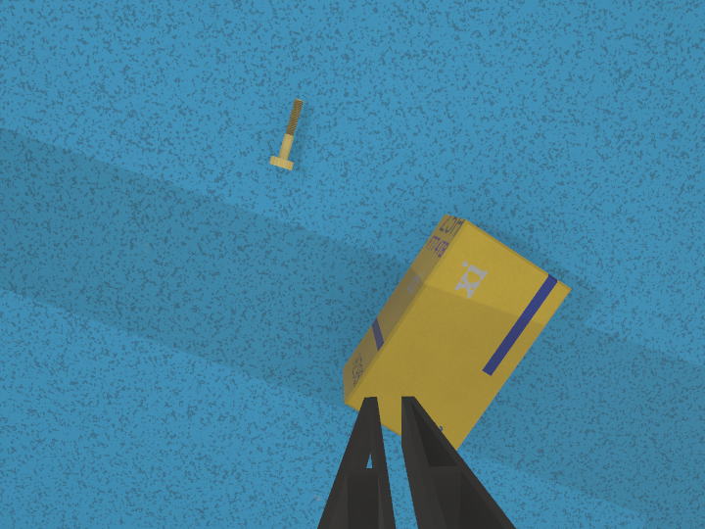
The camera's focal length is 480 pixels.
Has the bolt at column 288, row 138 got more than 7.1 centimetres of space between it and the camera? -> yes
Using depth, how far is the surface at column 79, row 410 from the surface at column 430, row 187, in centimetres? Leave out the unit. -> 14.1
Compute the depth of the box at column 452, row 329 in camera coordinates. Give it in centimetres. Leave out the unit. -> 13.6
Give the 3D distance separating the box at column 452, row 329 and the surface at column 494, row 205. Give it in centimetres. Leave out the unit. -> 4.8
